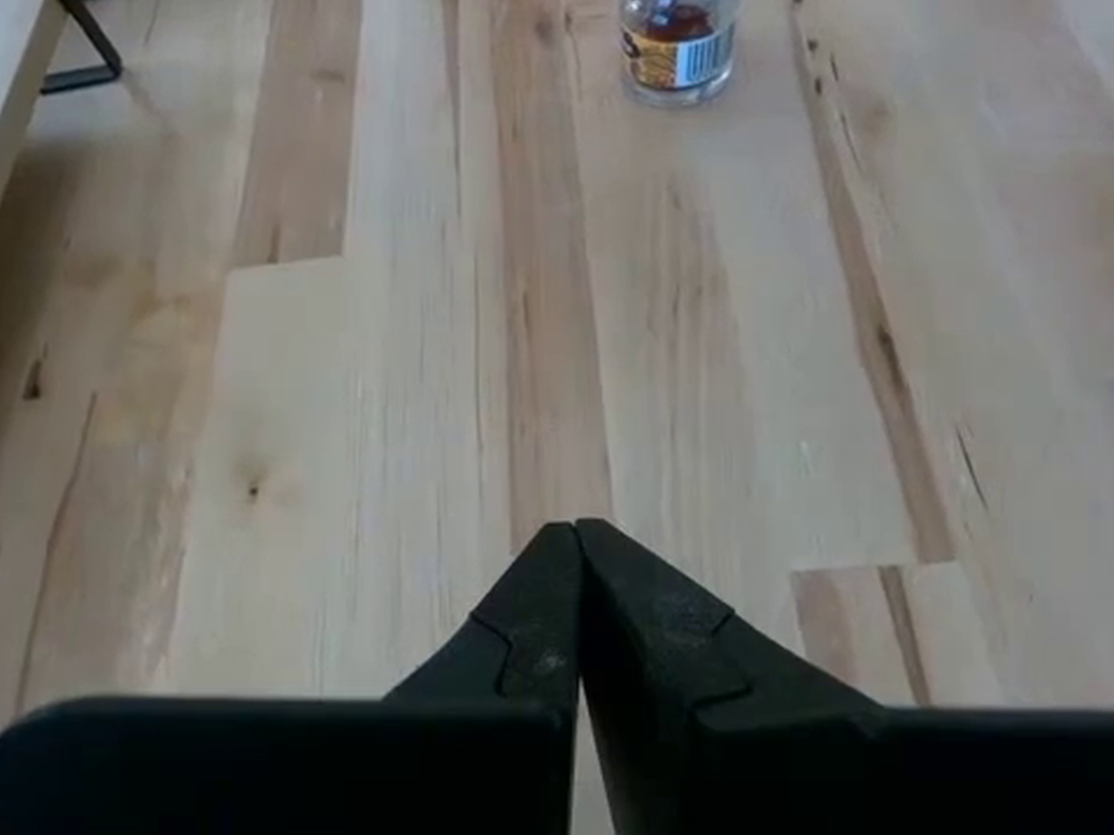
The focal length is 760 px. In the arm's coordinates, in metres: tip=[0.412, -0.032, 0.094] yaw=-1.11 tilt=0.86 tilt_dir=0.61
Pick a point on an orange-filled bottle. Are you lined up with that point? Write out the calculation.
Orange-filled bottle: at (682, 52)
Where the gripper would land if lowered straight down: (603, 679)
Gap right in the picture ≈ 0.042 m
Gap up in the picture ≈ 0.199 m
Picture right, in the arm's axes = (cos(yaw), sin(yaw)) = (cos(-1.11), sin(-1.11)) = (0.445, -0.896)
Picture up, in the arm's axes = (-sin(yaw), cos(yaw)) = (0.896, 0.445)
Move = gap right · picture right + gap up · picture up = 0.042 · (0.445, -0.896) + 0.199 · (0.896, 0.445) = (0.197, 0.051) m
Goal = tip + move = (0.412, -0.032) + (0.197, 0.051) = (0.609, 0.019) m
Length of the move = √(0.197² + 0.051²) = 0.203 m
Lined up (within 0.02 m)? 0.203 ≥ 0.02, so no
